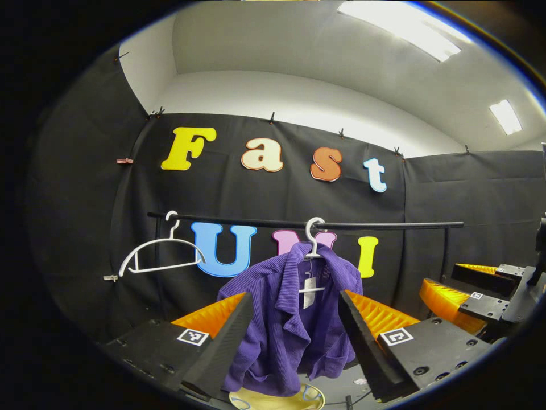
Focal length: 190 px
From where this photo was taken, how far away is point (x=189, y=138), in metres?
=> 1.0 m
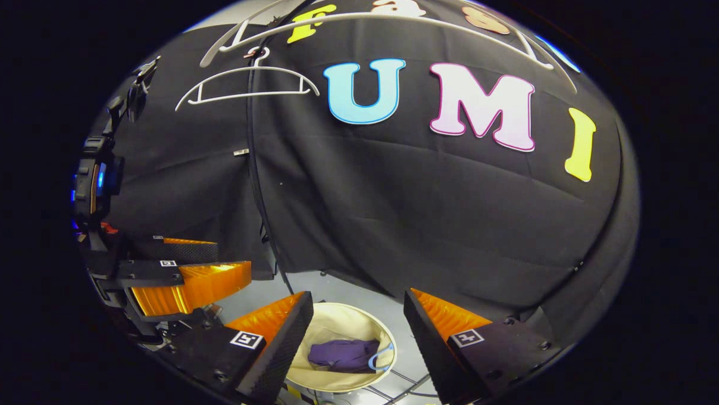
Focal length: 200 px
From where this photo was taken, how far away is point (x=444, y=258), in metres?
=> 0.7 m
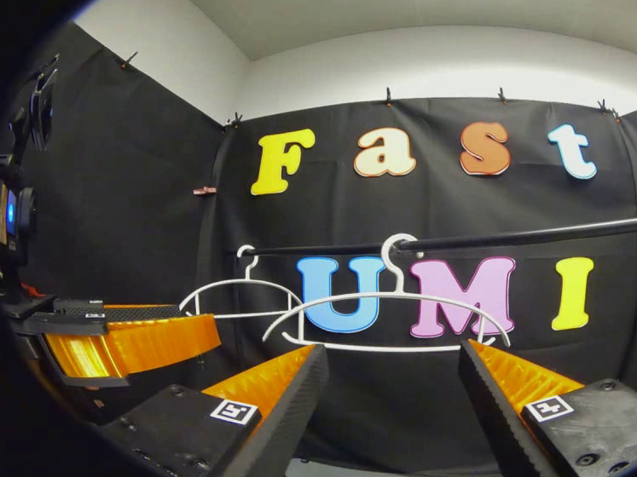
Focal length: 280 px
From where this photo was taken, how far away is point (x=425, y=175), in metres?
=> 0.9 m
